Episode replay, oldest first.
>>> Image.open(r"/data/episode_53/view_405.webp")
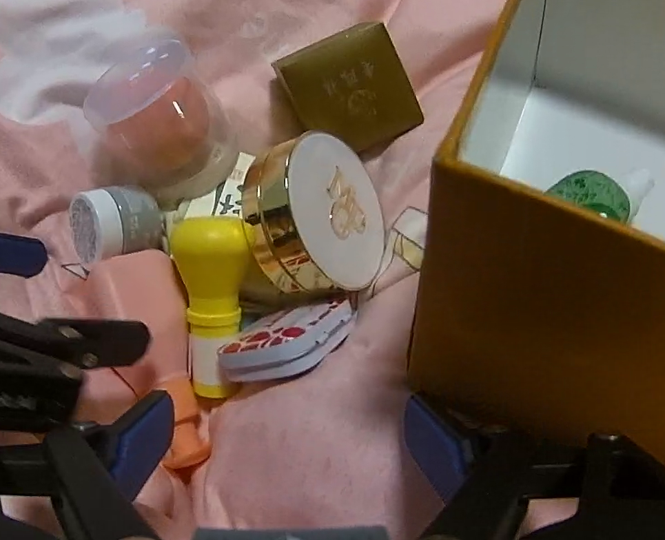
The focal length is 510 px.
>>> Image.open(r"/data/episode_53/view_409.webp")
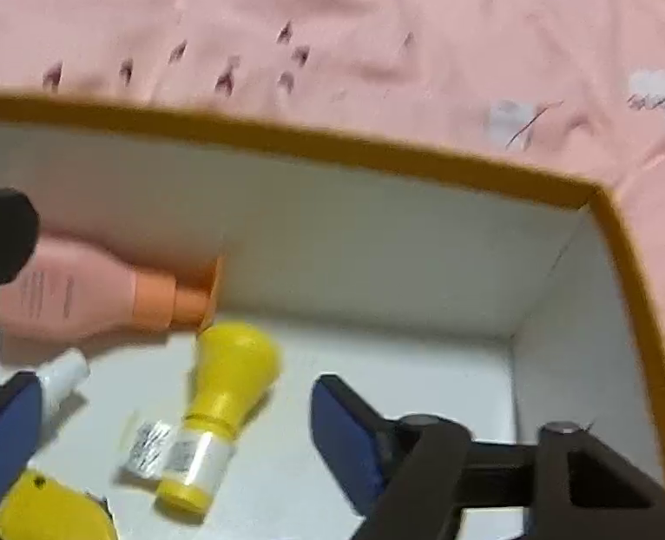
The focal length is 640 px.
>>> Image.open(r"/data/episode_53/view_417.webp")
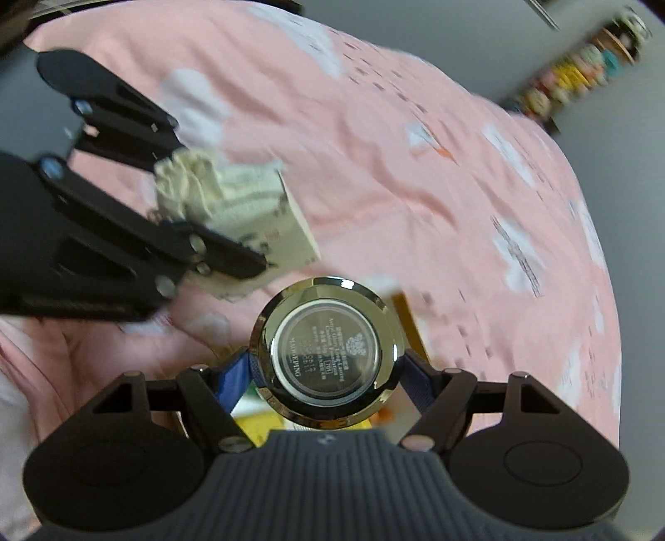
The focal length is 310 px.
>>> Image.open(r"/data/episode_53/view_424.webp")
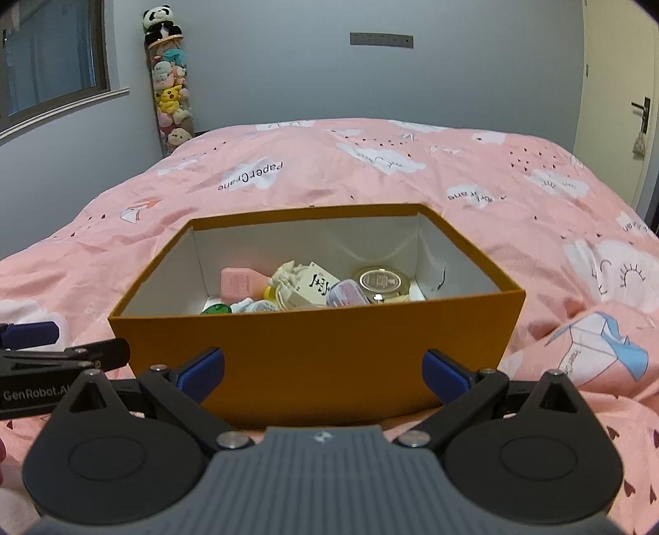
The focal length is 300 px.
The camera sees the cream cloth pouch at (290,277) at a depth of 335 mm.
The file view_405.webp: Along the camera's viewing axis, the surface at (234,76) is 279 mm out.
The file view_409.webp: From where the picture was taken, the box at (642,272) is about 236 mm away.
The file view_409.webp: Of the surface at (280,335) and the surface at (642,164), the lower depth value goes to the surface at (280,335).
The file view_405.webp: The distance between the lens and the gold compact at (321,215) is 217 mm.
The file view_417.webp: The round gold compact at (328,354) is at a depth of 130 mm.
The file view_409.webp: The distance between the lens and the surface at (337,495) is 276 mm.
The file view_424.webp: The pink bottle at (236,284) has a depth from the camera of 356 mm.
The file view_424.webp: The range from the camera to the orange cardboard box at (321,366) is 191 mm.
